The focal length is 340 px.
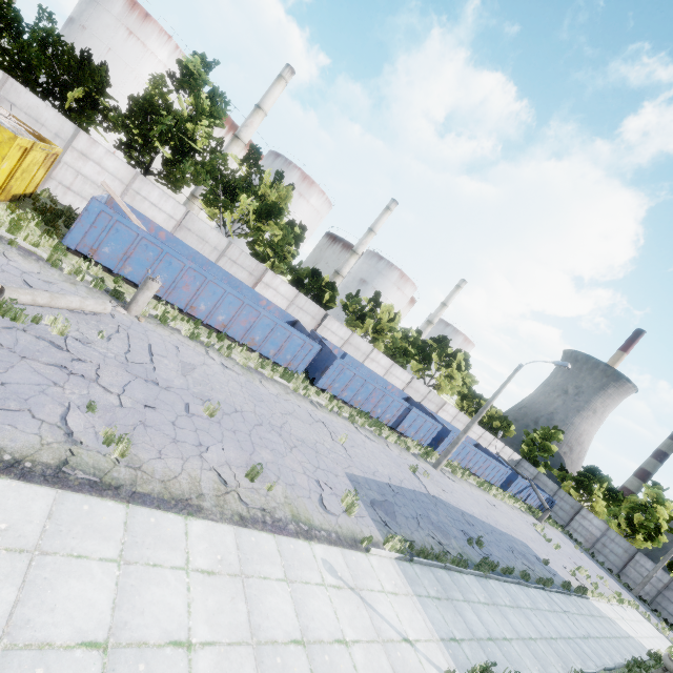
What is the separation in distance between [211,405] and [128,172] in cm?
1567

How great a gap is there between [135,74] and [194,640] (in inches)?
2064

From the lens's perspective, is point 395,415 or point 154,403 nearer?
point 154,403

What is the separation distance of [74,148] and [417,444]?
27542 mm

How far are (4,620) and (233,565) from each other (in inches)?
120

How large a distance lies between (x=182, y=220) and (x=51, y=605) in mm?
19630

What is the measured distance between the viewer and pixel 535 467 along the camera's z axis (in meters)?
47.7

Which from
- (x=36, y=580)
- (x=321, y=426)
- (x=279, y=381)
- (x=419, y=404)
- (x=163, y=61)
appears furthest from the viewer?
(x=163, y=61)

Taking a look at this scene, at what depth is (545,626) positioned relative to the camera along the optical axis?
12352 millimetres

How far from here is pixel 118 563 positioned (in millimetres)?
4605

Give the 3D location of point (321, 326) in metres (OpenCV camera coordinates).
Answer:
(-1.18, -0.77, 26.06)

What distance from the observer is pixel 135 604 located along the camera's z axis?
4320 mm

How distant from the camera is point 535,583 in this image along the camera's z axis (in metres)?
16.0

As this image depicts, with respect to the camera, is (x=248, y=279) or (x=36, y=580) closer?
(x=36, y=580)

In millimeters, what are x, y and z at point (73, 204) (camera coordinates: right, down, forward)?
(-13748, -6888, 17562)

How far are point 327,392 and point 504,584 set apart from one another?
1158 cm

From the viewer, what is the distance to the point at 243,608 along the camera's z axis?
17.2 ft

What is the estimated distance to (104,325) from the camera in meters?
9.70

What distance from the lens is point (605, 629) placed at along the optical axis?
1705cm

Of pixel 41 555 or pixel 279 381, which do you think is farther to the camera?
pixel 279 381

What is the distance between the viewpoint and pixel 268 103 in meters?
44.2

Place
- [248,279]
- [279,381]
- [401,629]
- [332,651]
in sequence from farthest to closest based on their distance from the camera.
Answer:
[248,279], [279,381], [401,629], [332,651]

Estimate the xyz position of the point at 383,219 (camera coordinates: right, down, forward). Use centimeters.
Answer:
(823, -2061, 5916)
